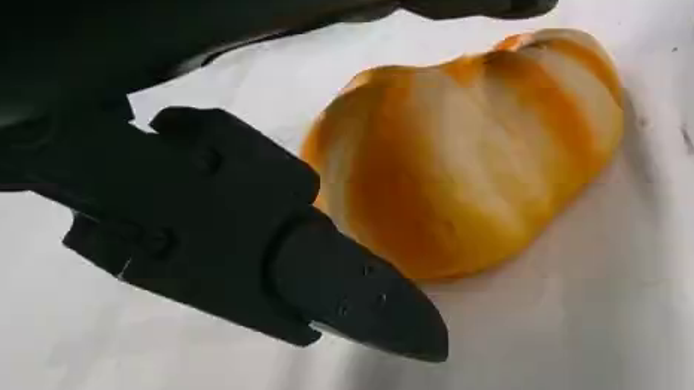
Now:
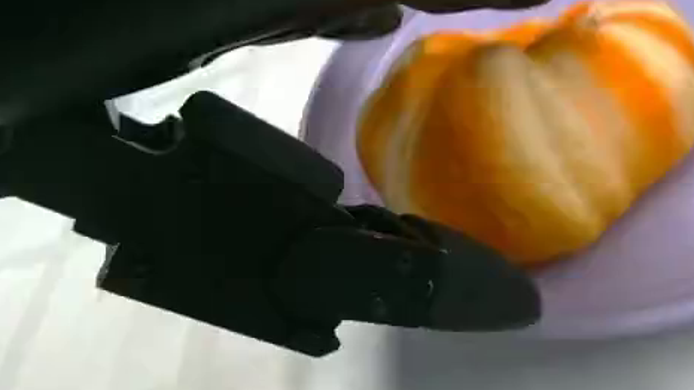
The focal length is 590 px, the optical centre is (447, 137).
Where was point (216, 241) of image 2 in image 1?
on the gripper
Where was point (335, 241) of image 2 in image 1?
on the gripper
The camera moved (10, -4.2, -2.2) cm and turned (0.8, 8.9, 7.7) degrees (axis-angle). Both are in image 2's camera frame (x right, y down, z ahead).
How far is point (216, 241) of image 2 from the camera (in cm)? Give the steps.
In image 1: it moves with the camera, so can't triangulate
Depth ≈ 8.7 cm
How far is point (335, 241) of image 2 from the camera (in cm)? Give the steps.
In image 1: it moves with the camera, so can't triangulate
Depth ≈ 9.4 cm
